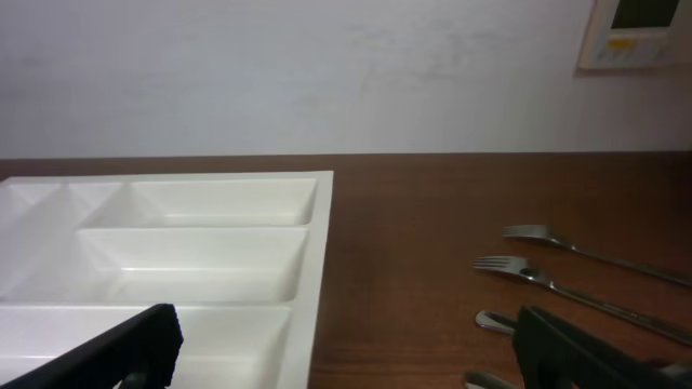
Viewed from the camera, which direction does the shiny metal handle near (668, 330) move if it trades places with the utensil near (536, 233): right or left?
left
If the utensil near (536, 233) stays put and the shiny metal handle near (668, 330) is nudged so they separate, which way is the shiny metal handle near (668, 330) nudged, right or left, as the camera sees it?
right
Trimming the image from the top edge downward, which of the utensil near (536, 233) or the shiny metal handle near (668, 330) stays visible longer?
the shiny metal handle
